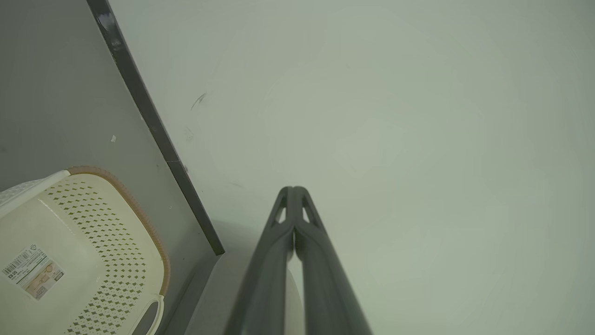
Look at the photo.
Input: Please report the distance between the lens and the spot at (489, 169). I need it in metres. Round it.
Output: approximately 0.54 m
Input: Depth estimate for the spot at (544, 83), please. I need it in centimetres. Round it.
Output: approximately 43 cm
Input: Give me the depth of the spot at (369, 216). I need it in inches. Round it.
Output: approximately 27 in
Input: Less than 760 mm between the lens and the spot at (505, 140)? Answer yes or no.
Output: yes
